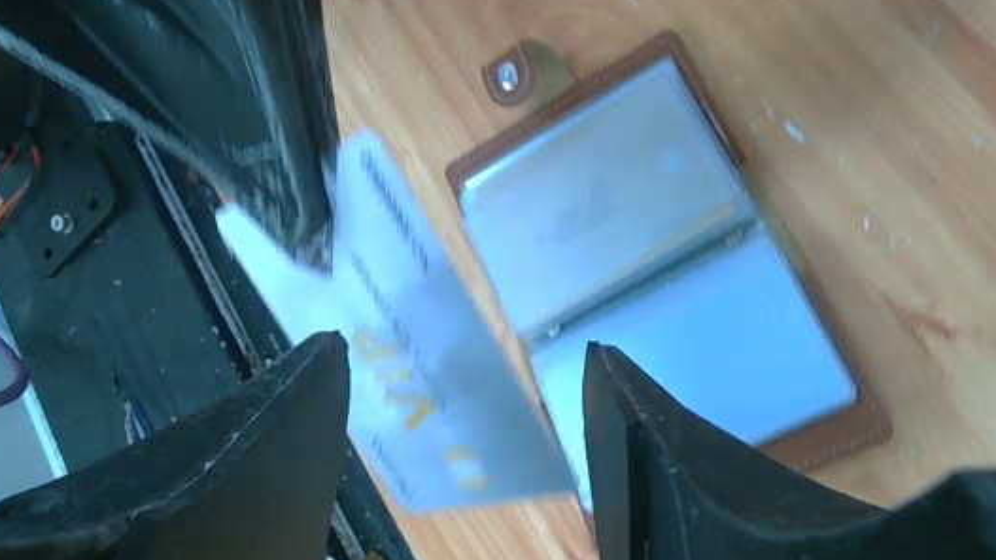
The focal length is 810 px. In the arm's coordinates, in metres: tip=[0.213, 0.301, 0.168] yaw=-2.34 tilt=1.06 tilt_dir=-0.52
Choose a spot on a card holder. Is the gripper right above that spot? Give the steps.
Card holder: at (628, 243)
Where the gripper would land: (490, 357)
Error right in the image ≈ -0.006 m, ignoring height (the point only appears right of the landing spot because of the viewpoint)
Error up in the image ≈ 0.040 m
Image right, in the arm's axes = (cos(yaw), sin(yaw)) = (cos(-2.34), sin(-2.34)) = (-0.696, -0.718)
Image up, in the arm's axes = (-sin(yaw), cos(yaw)) = (0.718, -0.696)
Move = error right · image right + error up · image up = -0.006 · (-0.696, -0.718) + 0.040 · (0.718, -0.696) = (0.033, -0.024) m
Target = tip + move = (0.213, 0.301) + (0.033, -0.024) = (0.246, 0.277) m
Distance to move = √(0.033² + (-0.024)²) = 0.041 m
Lined up (within 0.02 m)? 0.041 ≥ 0.02, so no
